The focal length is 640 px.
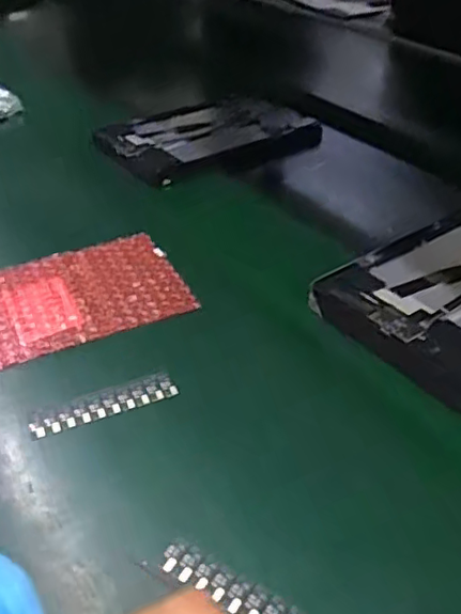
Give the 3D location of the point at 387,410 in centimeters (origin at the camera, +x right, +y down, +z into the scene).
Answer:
(10.4, 6.9, 42.8)

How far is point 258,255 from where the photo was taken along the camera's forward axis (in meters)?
0.704

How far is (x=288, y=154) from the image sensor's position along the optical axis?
2.474ft

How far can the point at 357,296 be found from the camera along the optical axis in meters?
0.490

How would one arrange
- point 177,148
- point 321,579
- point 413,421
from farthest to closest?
1. point 177,148
2. point 413,421
3. point 321,579

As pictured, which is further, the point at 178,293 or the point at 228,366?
the point at 178,293

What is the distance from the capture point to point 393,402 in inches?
17.07

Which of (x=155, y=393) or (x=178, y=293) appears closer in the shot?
(x=155, y=393)

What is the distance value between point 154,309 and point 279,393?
0.413 ft

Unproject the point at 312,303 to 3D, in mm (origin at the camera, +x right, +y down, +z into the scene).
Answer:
(66, -3, 513)

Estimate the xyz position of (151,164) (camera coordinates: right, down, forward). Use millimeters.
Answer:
(-90, -161, 722)

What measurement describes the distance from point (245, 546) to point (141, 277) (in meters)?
0.249

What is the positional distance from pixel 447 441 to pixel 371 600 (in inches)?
4.66

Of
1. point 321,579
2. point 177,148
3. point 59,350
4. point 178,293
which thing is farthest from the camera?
point 177,148

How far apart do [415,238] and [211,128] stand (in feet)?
1.144

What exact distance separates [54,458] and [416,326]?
0.867 feet

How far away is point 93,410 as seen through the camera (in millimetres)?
424

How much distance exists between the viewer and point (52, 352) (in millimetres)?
469

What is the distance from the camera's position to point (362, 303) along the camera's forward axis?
18.98 inches

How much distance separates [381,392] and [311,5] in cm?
114.0

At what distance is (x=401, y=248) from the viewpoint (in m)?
0.548

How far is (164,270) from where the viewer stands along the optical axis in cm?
54.3

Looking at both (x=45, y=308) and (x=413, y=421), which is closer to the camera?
(x=413, y=421)
